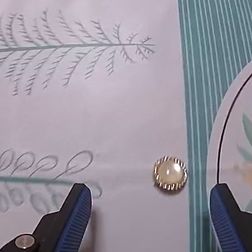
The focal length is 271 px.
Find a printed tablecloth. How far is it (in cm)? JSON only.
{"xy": [26, 102], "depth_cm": 15.3}
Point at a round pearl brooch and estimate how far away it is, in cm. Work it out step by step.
Location: (170, 174)
Edges: (170, 156), (170, 192)
Size in pixels = 192 - 156 = 36 px
Physical size ≈ 2.0 cm
Distance from the camera = focal length × physical size / size in pixels = 271 × 2.0 / 36 = 15.1 cm
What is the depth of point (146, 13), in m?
0.177
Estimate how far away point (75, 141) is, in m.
0.150
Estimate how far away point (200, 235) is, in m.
0.144
